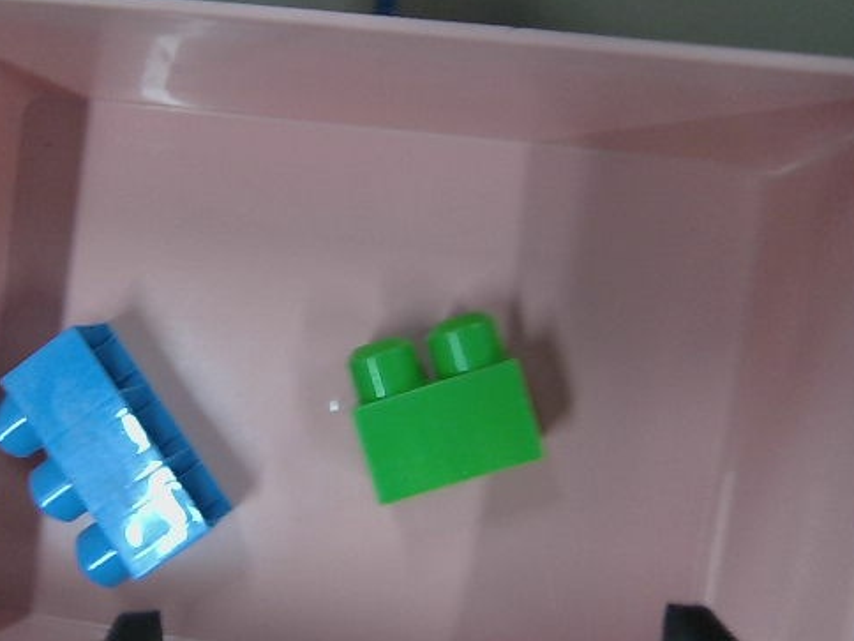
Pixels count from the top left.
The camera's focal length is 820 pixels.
Q: What's the sideways correction so the jaws line up with the green block at (447, 421), in mm? Roughly is fine.
A: Right by 24mm.
Q: What's the sideways correction so the jaws line up with the blue block at (112, 477), in mm? Roughly is fine.
A: Left by 103mm.
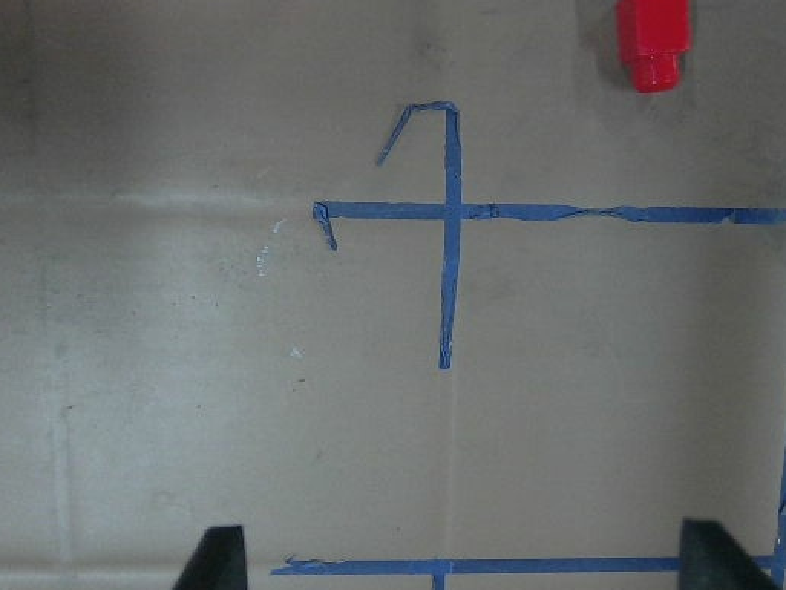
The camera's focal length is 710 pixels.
Q: What's the sideways correction so the jaws line up with the small red one-stud plastic brick at (651, 37), in mm? Roughly is fine.
A: Right by 128mm.
